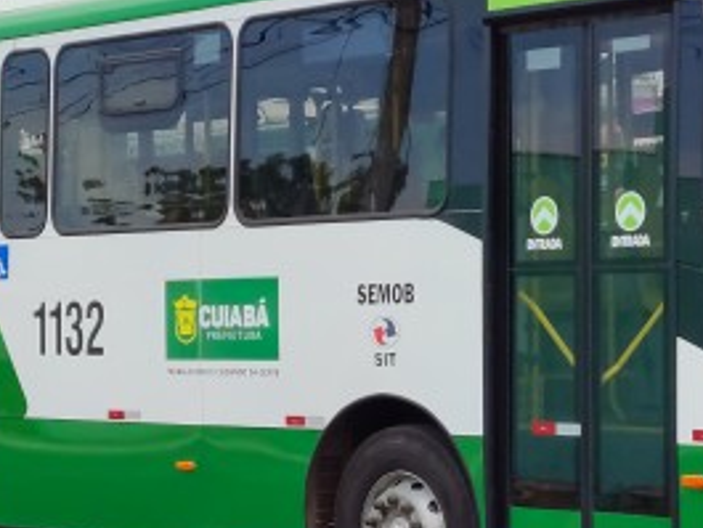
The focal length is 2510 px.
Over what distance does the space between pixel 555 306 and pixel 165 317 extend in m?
2.74

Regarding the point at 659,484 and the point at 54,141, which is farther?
the point at 54,141

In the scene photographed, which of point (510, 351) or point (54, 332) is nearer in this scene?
point (510, 351)

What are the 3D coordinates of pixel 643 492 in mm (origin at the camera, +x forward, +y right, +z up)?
(10765, 1248, -976)

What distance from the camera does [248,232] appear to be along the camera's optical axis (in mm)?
12667

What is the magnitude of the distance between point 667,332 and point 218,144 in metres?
3.10

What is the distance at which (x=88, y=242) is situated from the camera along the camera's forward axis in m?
13.7

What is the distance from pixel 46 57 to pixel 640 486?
16.1 ft

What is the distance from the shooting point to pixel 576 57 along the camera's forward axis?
11.2m

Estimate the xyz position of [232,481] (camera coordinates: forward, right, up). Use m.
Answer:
(12.75, -0.61, -1.10)

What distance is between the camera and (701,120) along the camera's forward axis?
10.5 meters

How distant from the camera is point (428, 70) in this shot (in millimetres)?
11760

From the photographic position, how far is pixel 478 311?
37.4 feet

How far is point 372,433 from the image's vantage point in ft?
40.0

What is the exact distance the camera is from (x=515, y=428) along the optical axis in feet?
37.2

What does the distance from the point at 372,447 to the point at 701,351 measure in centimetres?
208

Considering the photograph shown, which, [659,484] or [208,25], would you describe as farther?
[208,25]

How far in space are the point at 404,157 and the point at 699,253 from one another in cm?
184

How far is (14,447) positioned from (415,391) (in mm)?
3310

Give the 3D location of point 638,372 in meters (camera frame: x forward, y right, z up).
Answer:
(10.82, 1.23, -0.47)

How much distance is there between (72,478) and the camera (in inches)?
542
